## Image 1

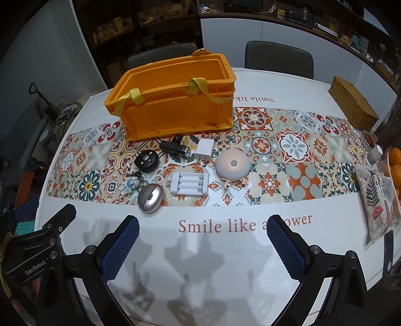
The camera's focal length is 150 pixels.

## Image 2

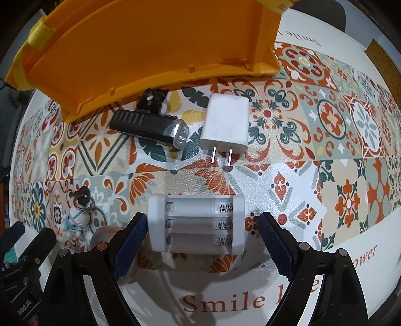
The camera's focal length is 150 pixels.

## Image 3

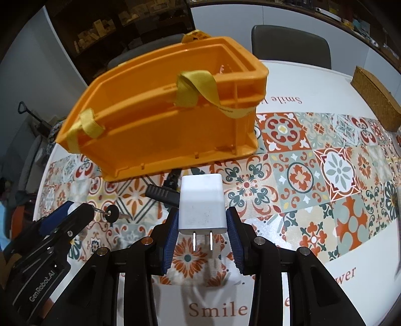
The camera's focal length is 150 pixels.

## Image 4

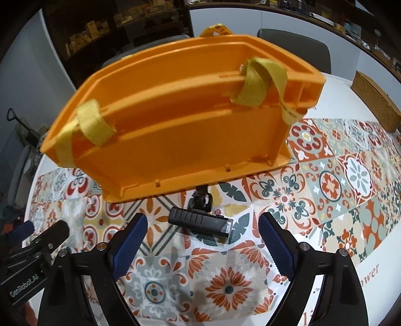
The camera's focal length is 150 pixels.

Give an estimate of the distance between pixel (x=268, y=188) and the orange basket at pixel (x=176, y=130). Around 14.7 cm.
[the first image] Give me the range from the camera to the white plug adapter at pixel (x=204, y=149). Close to 33.5 cm.
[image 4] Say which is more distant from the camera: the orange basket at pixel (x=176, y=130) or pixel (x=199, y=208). My answer is pixel (x=199, y=208).
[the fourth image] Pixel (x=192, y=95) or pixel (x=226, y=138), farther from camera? Pixel (x=226, y=138) is the more distant one.
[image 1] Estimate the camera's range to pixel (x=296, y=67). Roughly 52.4 cm.
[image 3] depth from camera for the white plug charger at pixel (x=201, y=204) Looks like 11.1 cm.
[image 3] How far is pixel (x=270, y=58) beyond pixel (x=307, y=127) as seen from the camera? Roughly 15.3 cm.
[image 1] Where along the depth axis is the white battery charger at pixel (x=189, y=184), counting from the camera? 31.5 cm, roughly.
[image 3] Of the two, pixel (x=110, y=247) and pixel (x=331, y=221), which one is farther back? Pixel (x=110, y=247) is more distant.
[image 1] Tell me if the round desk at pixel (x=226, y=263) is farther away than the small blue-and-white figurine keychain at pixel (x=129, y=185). No.
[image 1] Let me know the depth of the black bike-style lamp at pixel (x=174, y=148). Estimated at 33.8 cm.
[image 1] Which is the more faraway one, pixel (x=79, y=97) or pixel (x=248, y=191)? Pixel (x=79, y=97) sits farther back.
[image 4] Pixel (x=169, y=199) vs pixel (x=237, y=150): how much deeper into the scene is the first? by 3.3 cm
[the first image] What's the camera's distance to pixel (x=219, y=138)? 37.6 cm from the camera.
